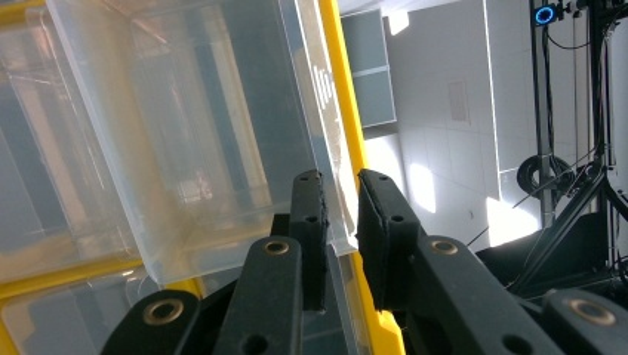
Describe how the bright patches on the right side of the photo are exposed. Overexposed, washed out to white
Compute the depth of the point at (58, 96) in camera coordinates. 14.4 centimetres
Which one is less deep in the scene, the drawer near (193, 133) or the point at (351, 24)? the drawer near (193, 133)
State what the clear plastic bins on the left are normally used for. Storing and organizing items
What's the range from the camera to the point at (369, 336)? 17.0 centimetres
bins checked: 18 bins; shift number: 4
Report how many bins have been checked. 18 bins
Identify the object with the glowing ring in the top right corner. It is a small dark device, possibly a camera, with a lit blue ring.
